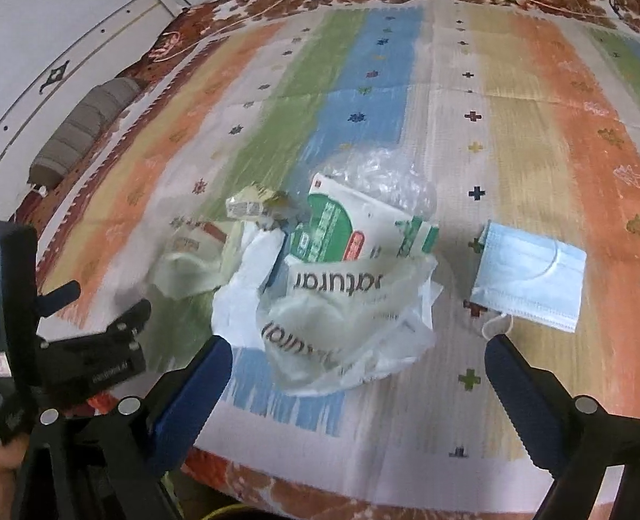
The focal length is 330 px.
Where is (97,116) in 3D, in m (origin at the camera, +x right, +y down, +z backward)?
(-0.607, -0.368, -0.661)

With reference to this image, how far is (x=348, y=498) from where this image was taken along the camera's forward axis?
186mm

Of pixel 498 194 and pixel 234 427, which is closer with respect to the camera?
pixel 234 427

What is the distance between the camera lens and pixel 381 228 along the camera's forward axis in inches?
8.72

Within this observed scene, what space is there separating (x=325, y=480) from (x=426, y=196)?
24.5cm

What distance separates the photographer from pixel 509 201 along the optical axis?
26.6 centimetres

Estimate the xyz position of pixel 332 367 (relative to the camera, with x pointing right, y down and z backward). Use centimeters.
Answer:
(0.6, 6.5, -18.9)

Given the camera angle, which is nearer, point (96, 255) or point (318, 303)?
point (318, 303)

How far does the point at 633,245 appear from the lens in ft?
0.67

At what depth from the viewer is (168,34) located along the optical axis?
907 millimetres

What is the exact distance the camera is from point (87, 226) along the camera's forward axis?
0.45 meters

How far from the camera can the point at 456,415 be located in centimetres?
19.2

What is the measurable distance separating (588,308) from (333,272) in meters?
0.21

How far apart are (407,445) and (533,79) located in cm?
48.5

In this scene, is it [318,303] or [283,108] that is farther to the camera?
[283,108]

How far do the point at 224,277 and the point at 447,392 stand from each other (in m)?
0.21

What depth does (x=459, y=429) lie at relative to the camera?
0.19m

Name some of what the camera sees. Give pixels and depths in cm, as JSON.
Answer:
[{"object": "white crinkled plastic bag", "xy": [346, 318], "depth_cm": 21.1}, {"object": "bed", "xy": [415, 495], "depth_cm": 17.2}, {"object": "light-blue pleated face mask", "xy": [530, 280], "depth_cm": 20.6}]
